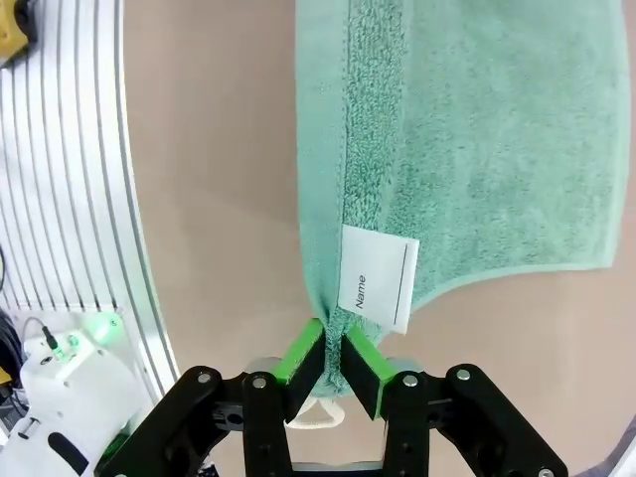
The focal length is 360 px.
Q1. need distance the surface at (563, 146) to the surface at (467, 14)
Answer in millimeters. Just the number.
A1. 121

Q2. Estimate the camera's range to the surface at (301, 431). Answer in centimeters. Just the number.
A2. 30.7

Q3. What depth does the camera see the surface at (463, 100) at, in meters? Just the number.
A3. 0.206

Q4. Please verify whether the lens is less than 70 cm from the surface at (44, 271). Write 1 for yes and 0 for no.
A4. 1

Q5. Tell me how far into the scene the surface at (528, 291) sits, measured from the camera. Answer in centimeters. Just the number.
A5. 26.5

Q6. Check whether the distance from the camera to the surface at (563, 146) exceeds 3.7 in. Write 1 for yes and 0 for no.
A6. 1

